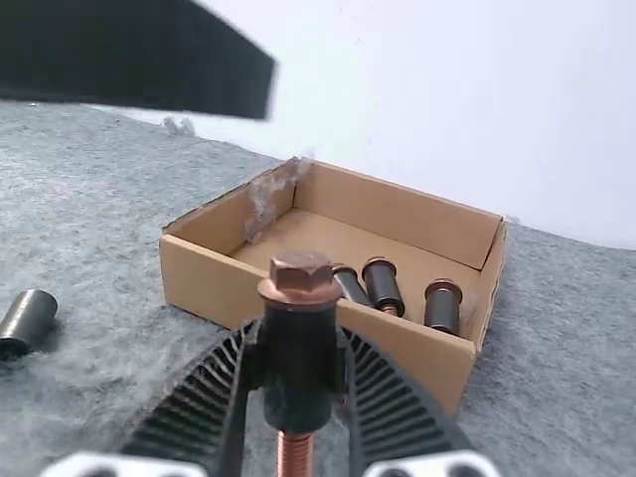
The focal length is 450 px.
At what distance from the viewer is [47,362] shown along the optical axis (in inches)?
8.49

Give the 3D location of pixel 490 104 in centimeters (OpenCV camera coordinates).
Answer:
(15.3, -11.3, 39.1)

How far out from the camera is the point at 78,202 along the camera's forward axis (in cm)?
35.0

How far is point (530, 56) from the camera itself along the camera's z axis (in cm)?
36.3

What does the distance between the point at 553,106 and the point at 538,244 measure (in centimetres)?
11.5

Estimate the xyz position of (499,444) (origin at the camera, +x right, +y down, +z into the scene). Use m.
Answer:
(0.085, 0.096, 0.206)

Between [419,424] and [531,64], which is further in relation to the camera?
[531,64]

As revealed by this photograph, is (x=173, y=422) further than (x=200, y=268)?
No

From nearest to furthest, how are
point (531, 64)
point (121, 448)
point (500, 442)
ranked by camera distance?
point (121, 448), point (500, 442), point (531, 64)

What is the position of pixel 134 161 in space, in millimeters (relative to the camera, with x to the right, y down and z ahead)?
(-170, -70, 430)

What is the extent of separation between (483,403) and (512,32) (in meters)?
0.291

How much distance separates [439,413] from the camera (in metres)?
0.087

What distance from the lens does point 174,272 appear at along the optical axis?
24.3 cm

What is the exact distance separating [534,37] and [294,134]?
0.759ft

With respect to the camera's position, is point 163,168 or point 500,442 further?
point 163,168

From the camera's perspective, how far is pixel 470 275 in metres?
0.322

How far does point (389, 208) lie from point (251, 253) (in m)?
0.110

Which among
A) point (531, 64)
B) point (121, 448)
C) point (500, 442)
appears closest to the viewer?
point (121, 448)

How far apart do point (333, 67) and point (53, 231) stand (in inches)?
10.90

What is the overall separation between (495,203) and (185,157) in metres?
0.307

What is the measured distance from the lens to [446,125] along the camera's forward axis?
0.411 m

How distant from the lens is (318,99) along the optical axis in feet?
1.462

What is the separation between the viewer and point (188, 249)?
0.230 meters
